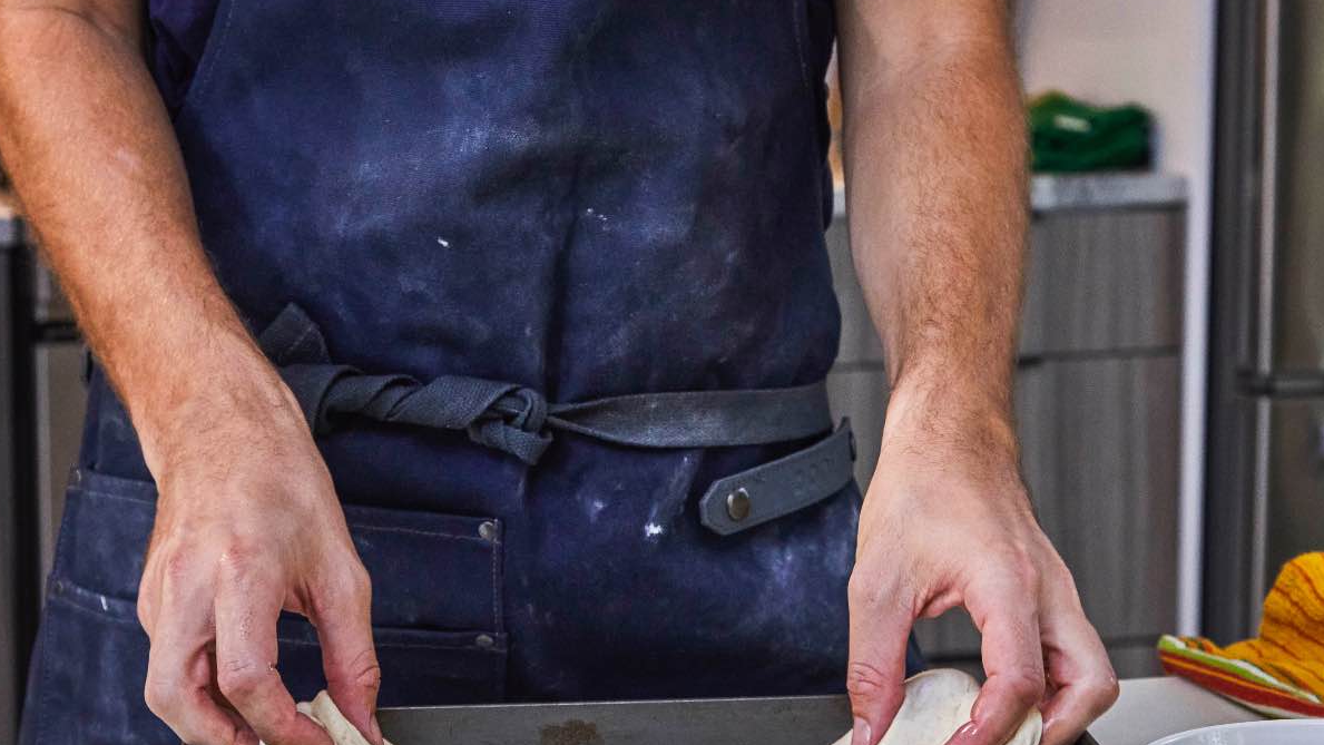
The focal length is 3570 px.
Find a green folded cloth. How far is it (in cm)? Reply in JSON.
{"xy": [1086, 136], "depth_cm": 321.8}
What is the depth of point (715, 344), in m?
1.825
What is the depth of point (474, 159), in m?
1.761
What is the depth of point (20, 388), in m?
2.878
